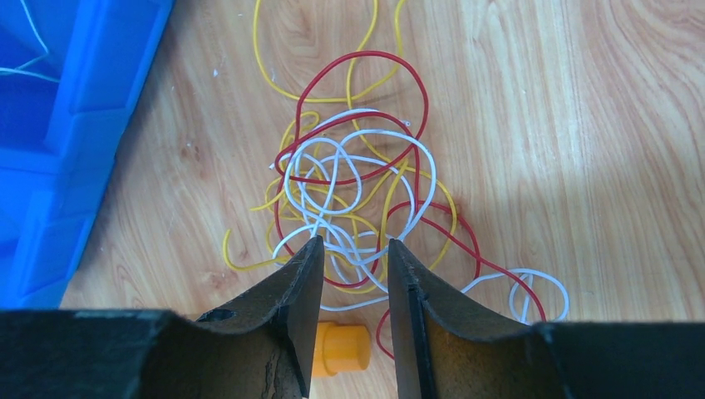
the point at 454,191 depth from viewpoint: 7.3 inches.
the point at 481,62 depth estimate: 6.6 inches.
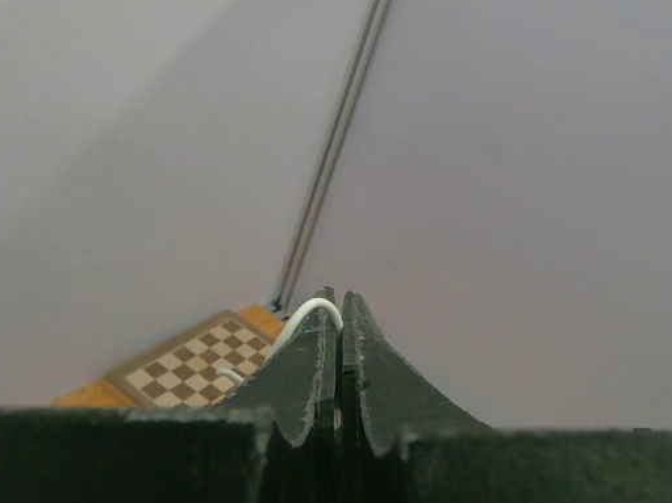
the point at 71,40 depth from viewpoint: 22.5 inches.
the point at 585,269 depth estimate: 35.2 inches.
